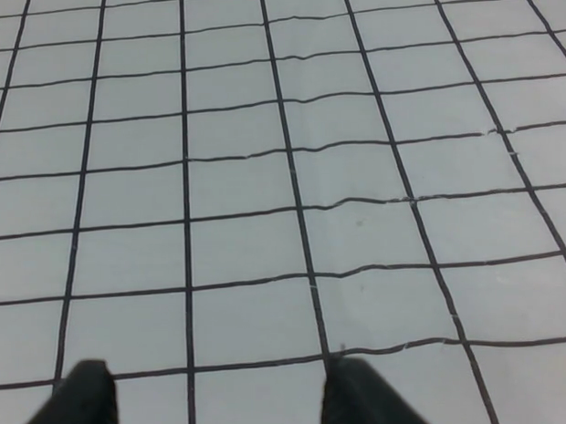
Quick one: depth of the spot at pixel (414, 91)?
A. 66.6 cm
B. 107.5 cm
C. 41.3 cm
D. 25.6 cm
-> C
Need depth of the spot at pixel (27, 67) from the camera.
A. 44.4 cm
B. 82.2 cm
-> A
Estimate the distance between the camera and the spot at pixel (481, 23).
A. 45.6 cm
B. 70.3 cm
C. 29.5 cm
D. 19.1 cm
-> A
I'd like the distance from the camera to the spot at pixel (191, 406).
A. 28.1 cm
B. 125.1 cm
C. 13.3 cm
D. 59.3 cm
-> A
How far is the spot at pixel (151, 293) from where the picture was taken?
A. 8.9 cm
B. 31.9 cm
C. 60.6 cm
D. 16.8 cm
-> B
